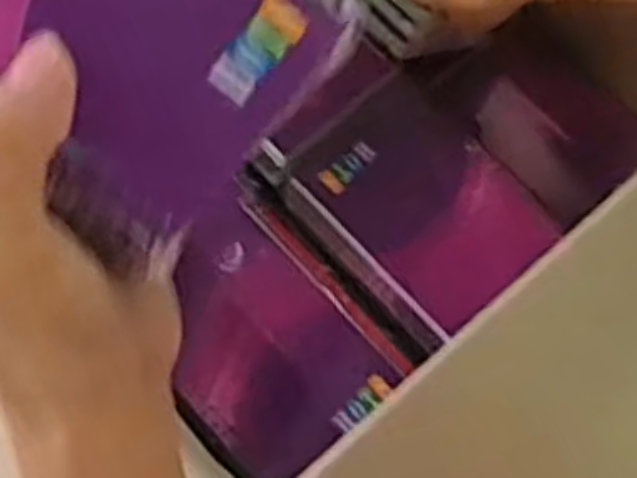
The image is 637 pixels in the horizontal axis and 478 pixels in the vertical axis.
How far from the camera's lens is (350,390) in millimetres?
479

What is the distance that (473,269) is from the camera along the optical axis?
0.488 m

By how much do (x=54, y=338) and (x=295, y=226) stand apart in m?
0.269

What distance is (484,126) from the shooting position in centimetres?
58.8

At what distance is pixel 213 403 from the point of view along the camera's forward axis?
1.571 feet

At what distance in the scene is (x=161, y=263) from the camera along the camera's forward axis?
0.261 metres

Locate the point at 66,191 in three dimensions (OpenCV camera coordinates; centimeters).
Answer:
(-5.9, -1.2, 25.1)

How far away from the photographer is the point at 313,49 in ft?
0.895

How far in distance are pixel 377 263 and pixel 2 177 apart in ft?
0.927

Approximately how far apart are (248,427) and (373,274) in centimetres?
9.3

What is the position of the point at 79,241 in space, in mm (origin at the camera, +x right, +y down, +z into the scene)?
(-57, 0, 254)

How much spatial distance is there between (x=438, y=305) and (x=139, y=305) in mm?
230

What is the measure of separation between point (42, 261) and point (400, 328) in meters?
0.272

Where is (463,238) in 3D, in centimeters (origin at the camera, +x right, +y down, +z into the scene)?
(7.3, -0.1, 49.9)

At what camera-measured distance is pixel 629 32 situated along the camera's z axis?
548mm

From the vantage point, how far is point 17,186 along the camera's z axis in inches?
9.37

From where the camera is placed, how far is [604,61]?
0.564 metres

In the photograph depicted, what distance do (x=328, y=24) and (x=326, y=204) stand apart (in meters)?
0.238
